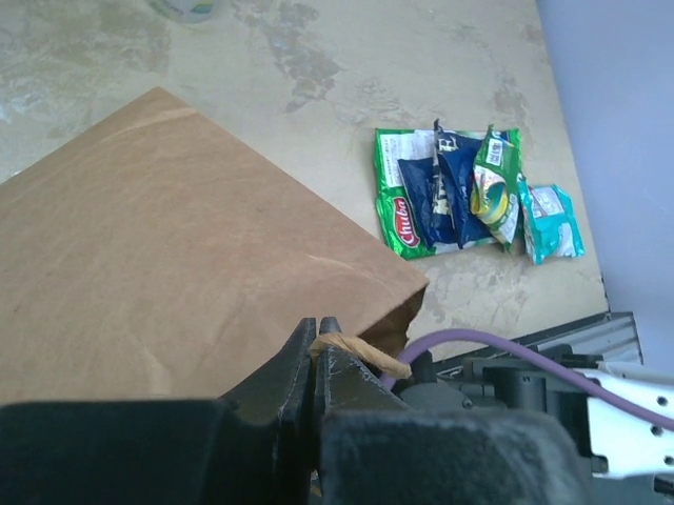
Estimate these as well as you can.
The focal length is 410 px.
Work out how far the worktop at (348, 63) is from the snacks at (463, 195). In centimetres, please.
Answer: 25.3
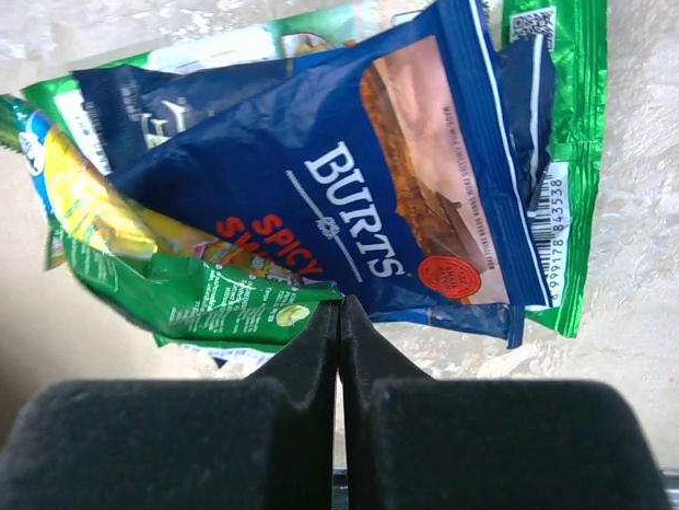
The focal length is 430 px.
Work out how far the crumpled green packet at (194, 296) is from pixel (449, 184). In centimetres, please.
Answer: 11.0
